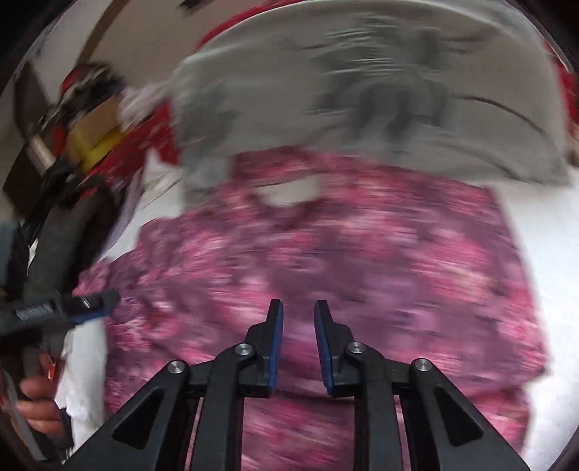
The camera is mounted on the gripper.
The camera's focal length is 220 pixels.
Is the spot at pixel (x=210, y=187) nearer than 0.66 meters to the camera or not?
Yep
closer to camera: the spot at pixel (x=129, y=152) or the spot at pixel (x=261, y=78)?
The spot at pixel (x=129, y=152) and the spot at pixel (x=261, y=78) differ in depth, and the closer of them is the spot at pixel (x=261, y=78).
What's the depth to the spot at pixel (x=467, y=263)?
The spot at pixel (x=467, y=263) has a depth from the camera of 0.131 meters.
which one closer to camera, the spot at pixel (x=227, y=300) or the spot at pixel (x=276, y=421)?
Of the spot at pixel (x=276, y=421) and the spot at pixel (x=227, y=300), the one nearer the lens is the spot at pixel (x=276, y=421).
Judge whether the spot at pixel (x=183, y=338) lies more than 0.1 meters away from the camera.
Yep
